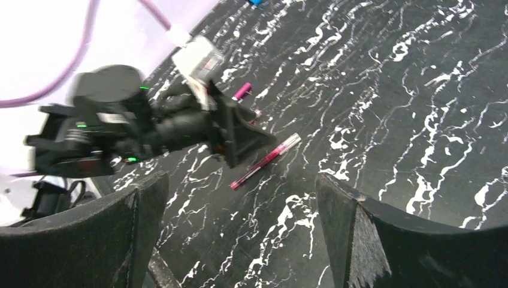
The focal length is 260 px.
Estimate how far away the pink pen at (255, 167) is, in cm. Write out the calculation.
Real size ≈ 14.2 cm
Edge pixels: (231, 186), (299, 136)
Size in the image = √((299 − 231)² + (186 − 136)²) = 84 px
Distance = focal length × real size / size in the image = 260 × 14.2 / 84 = 44.0 cm
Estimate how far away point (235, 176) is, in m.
0.449
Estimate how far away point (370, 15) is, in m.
0.512
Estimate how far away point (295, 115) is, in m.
0.463
